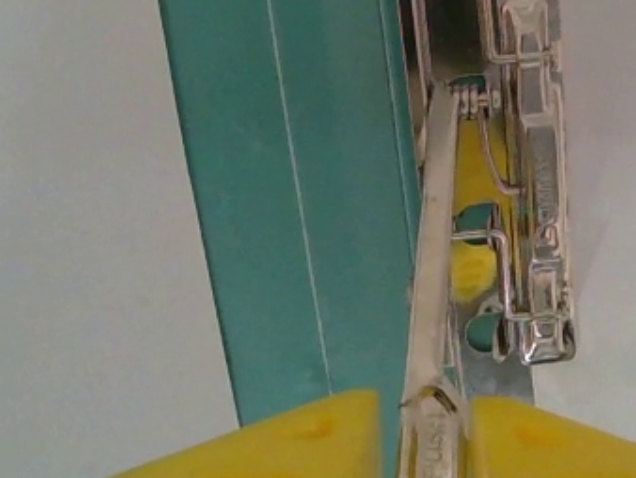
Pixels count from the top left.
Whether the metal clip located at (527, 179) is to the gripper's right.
Yes.
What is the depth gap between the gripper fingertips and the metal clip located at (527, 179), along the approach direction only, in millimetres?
50 millimetres.
